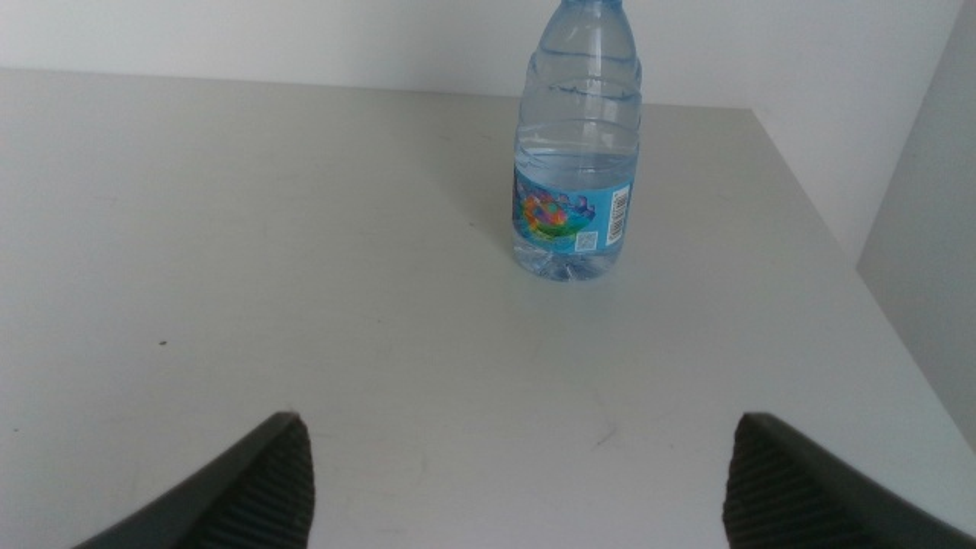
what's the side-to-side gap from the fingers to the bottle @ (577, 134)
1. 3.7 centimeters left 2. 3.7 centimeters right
2

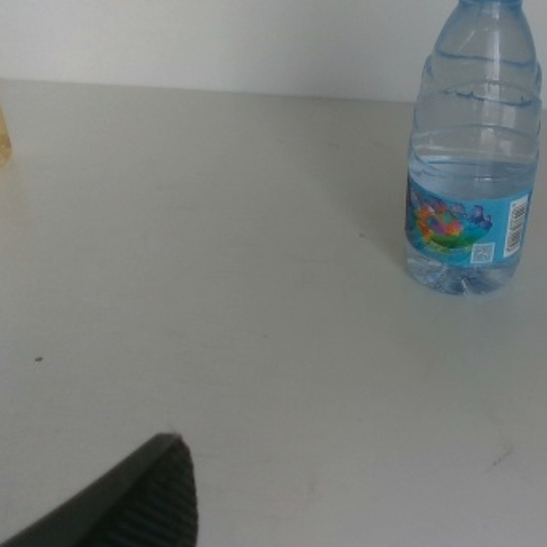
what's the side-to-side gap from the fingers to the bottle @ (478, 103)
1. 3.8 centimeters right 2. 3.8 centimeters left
1

